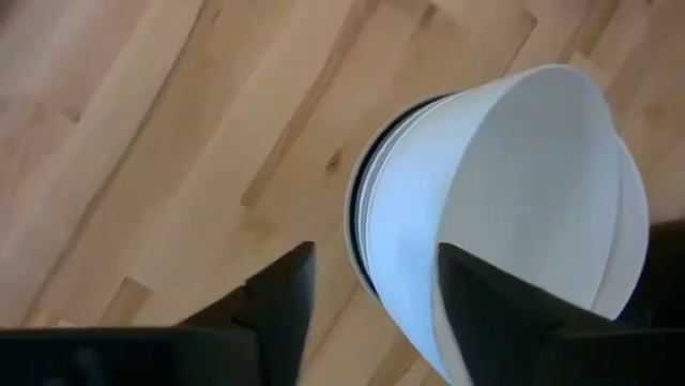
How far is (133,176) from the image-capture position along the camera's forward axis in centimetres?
26.8

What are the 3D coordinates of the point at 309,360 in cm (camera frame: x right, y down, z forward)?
(-3.0, 14.0, 29.4)

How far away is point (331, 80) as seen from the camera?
0.922 feet

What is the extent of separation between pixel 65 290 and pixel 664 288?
1.723ft

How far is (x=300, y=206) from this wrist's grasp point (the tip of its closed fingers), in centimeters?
18.2

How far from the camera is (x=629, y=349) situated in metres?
0.042

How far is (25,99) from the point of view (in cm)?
25.5

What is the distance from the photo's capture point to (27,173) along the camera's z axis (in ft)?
0.848

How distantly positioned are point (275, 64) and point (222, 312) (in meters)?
0.249

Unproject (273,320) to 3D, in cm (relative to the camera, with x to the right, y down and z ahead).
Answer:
(-1.3, 2.3, 6.4)

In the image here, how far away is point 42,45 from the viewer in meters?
0.254

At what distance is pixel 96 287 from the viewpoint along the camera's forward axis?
0.270 metres

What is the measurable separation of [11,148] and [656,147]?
0.543m

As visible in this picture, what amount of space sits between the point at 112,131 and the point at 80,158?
32 mm

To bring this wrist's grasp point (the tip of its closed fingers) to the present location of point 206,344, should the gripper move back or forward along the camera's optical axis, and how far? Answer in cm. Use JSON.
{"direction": "back", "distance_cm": 6.9}

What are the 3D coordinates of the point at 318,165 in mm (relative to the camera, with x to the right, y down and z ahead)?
(-22, -25, 284)

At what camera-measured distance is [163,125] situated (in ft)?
0.880

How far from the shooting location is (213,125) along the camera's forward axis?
0.273 metres

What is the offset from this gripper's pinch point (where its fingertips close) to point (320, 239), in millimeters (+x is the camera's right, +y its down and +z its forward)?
(-31, 17, 179)

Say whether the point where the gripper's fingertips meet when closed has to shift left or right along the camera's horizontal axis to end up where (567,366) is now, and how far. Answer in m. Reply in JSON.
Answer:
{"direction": "right", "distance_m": 0.023}

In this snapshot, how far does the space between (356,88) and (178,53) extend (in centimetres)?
14.2
